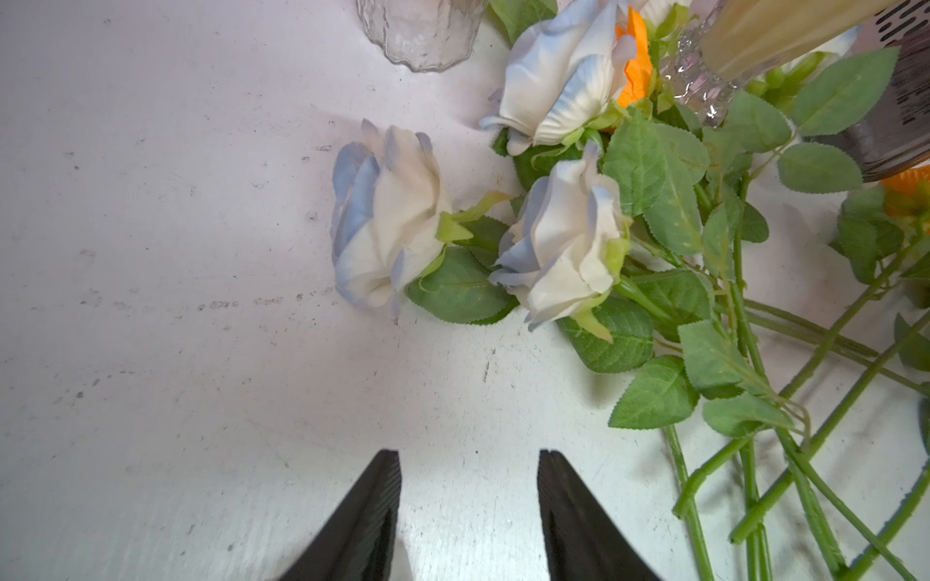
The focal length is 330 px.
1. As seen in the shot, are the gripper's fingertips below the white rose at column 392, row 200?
Yes.
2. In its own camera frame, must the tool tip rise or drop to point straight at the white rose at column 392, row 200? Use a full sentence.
In my own camera frame, to point at the white rose at column 392, row 200 I have to go up.
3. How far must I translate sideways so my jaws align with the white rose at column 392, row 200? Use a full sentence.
In the left-right direction, the white rose at column 392, row 200 is displaced from the claw by 27 mm to the left.
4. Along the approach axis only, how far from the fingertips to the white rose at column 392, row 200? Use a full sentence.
The axial distance from the jaws to the white rose at column 392, row 200 is 58 mm.
